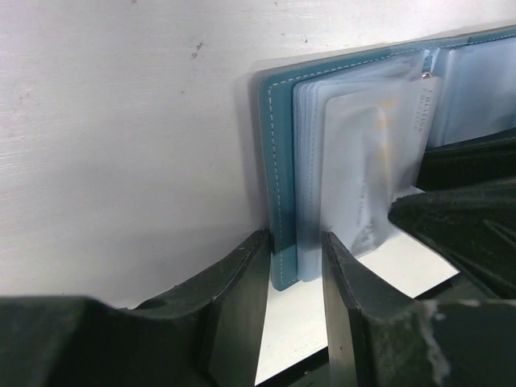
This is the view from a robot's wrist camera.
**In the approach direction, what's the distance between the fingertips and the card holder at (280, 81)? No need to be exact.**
2 centimeters.

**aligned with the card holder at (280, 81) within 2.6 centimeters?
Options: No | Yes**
No

